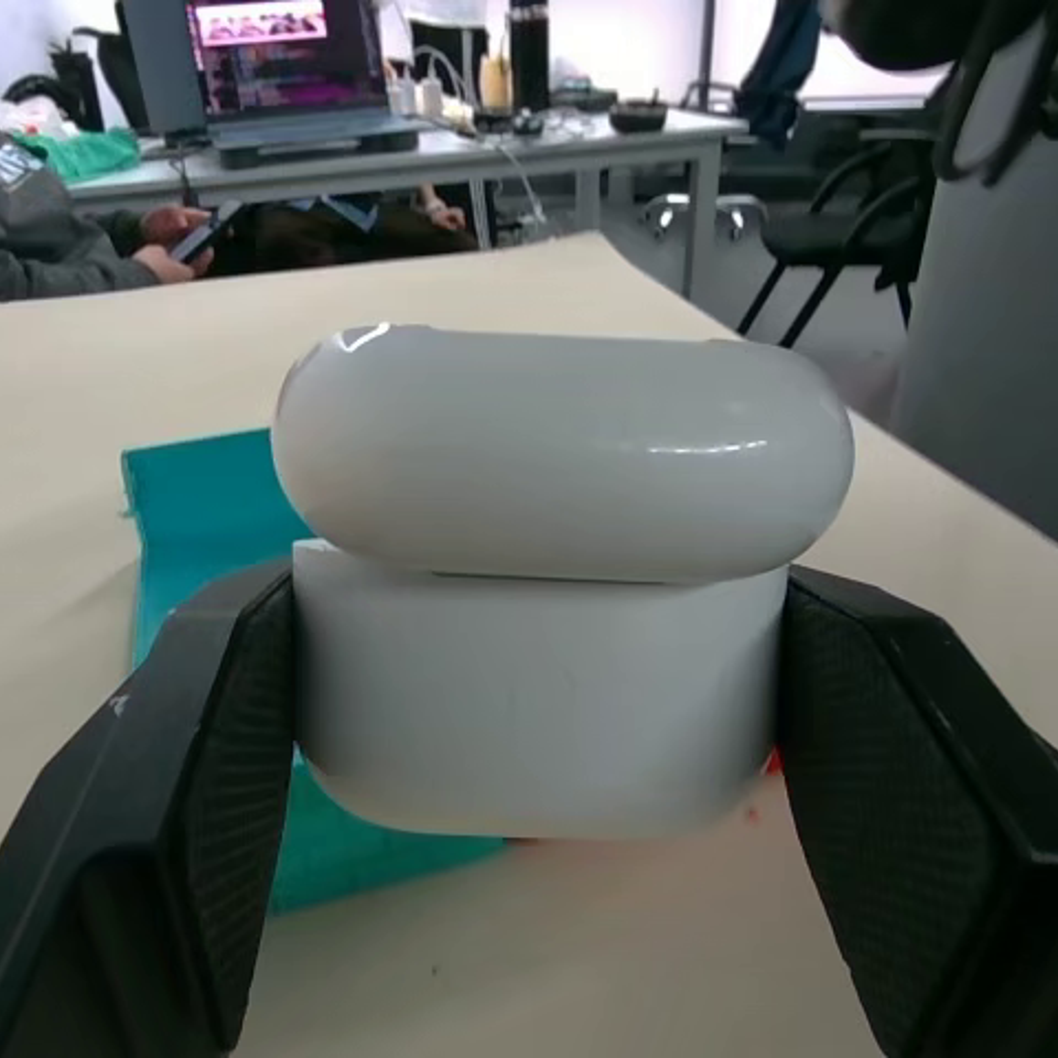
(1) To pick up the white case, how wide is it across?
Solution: 5.0cm
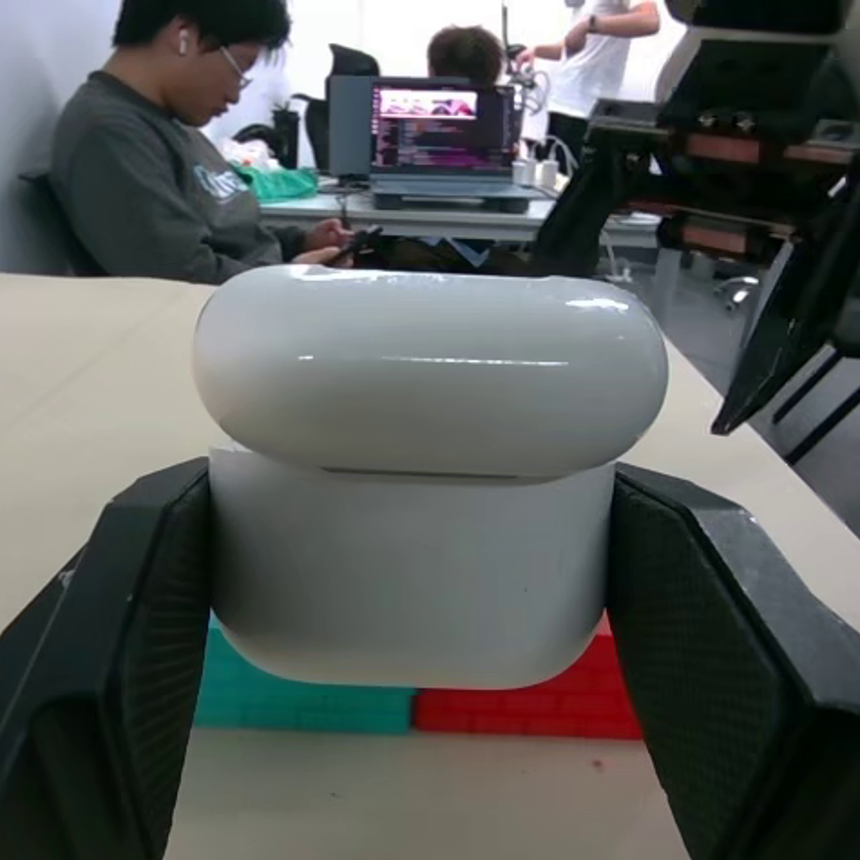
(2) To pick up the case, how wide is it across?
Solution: 5.0cm
